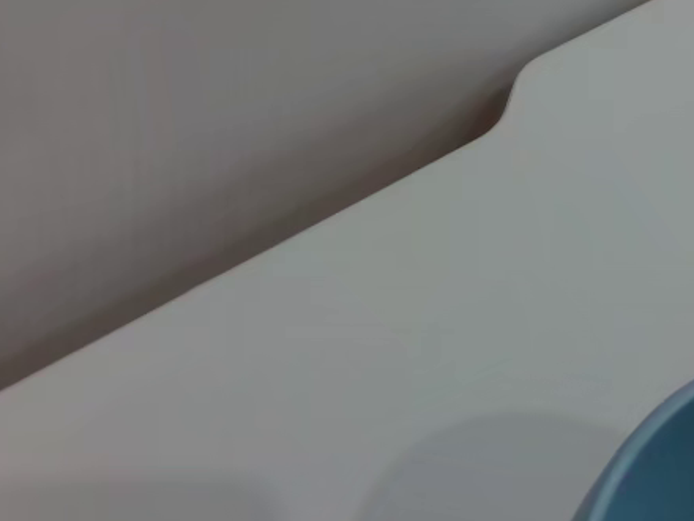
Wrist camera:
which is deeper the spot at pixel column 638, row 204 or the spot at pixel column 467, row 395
spot at pixel column 638, row 204
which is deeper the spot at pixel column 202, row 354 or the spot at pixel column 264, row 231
spot at pixel column 264, row 231
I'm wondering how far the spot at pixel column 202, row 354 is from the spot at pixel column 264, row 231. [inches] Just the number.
4.0
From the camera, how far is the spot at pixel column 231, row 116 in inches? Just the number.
13.8
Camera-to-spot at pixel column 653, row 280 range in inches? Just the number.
14.8
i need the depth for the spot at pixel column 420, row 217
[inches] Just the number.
15.1
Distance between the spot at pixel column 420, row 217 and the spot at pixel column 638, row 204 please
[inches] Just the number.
3.6
